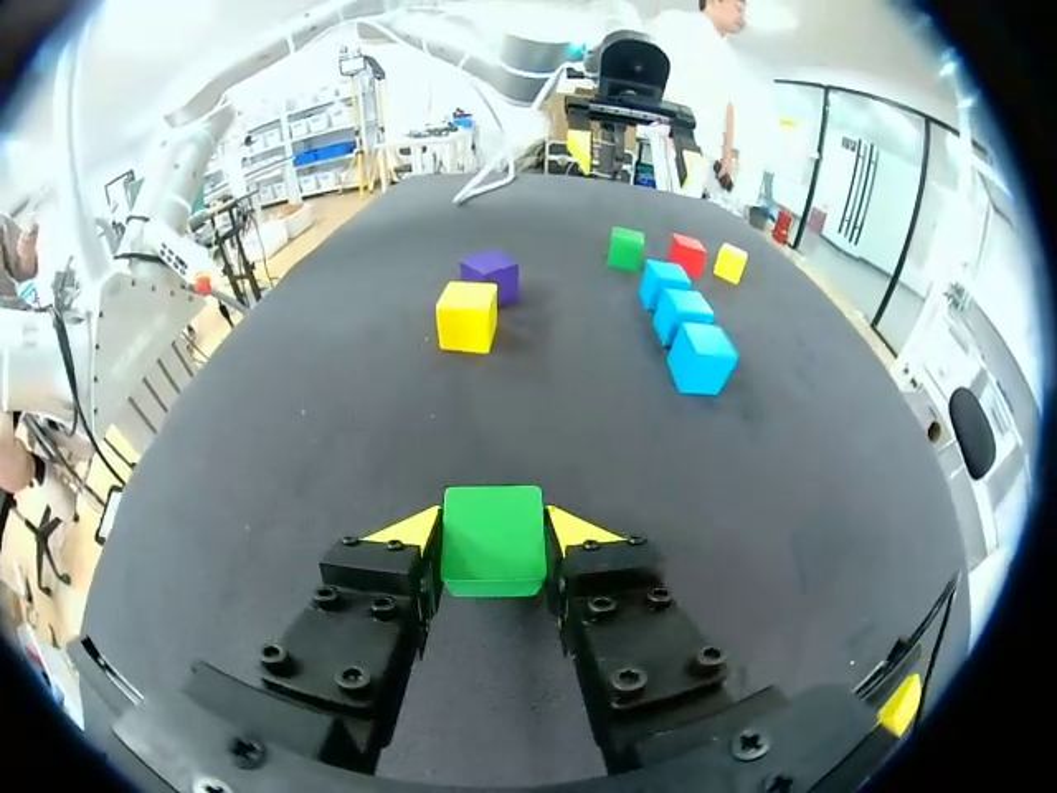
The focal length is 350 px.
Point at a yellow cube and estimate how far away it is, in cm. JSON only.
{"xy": [468, 306], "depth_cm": 18.5}
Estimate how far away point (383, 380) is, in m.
0.19
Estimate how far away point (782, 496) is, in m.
0.13
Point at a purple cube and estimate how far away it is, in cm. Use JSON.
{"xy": [489, 265], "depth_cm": 22.4}
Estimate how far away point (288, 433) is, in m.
0.16
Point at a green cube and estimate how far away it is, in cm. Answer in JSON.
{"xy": [492, 552], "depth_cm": 8.6}
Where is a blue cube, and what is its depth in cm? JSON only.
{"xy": [702, 359], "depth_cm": 16.8}
